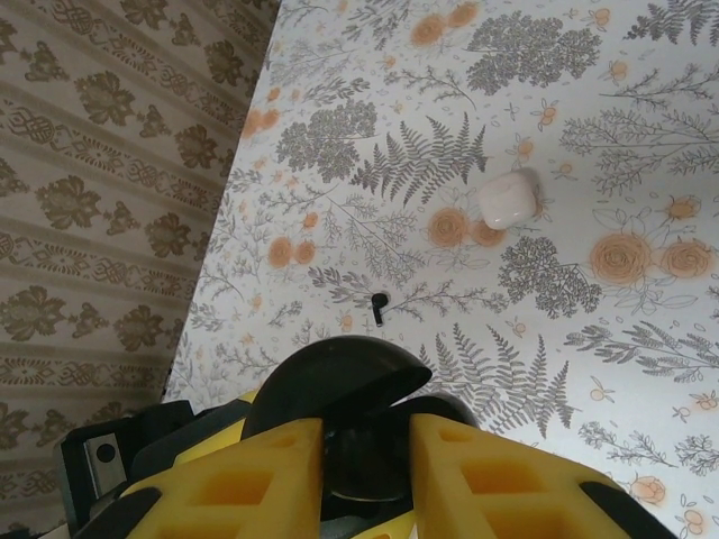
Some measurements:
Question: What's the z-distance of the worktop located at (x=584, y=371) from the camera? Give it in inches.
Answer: about 12.9 inches

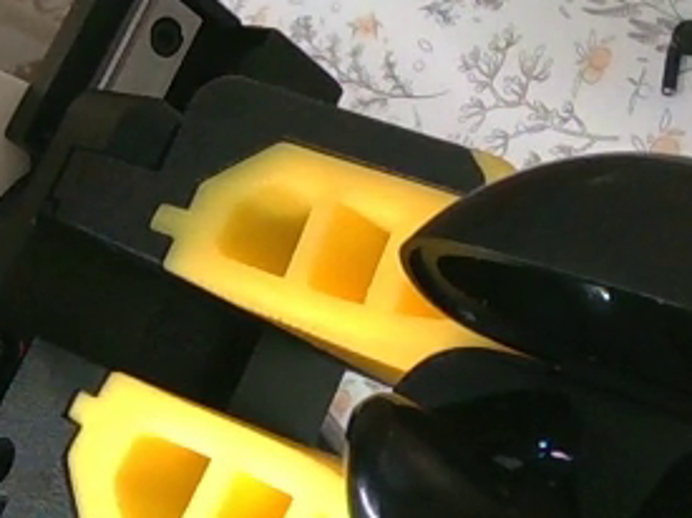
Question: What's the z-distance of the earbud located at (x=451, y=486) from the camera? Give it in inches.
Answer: about 3.3 inches

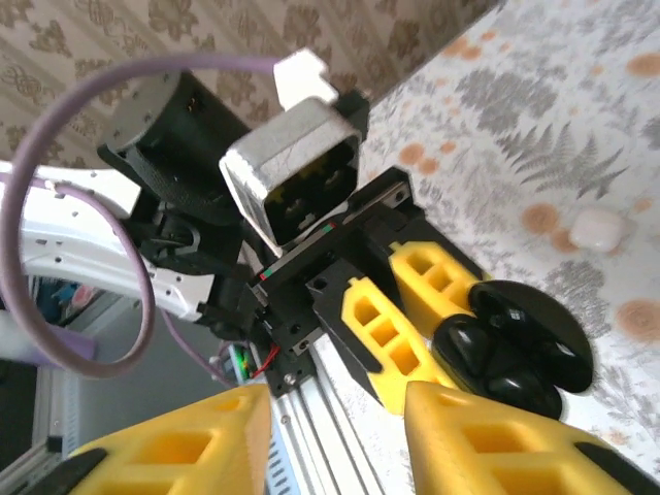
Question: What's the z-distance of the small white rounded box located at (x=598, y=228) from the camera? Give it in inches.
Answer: about 16.3 inches

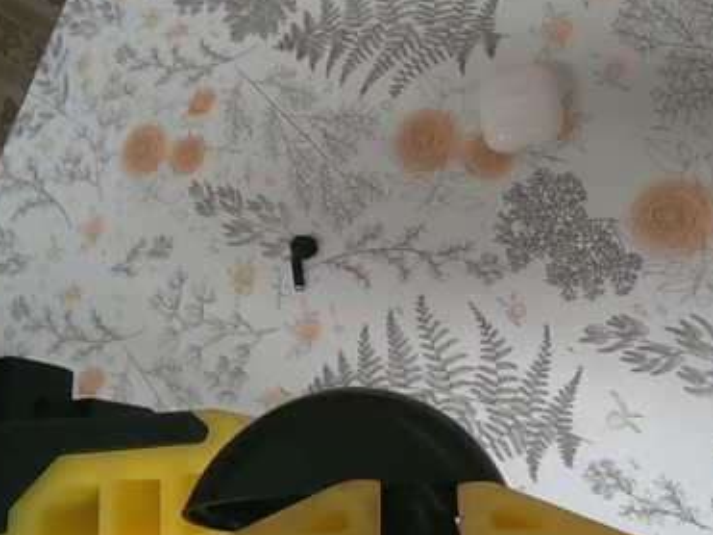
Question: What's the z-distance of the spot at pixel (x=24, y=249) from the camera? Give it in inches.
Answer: about 22.6 inches

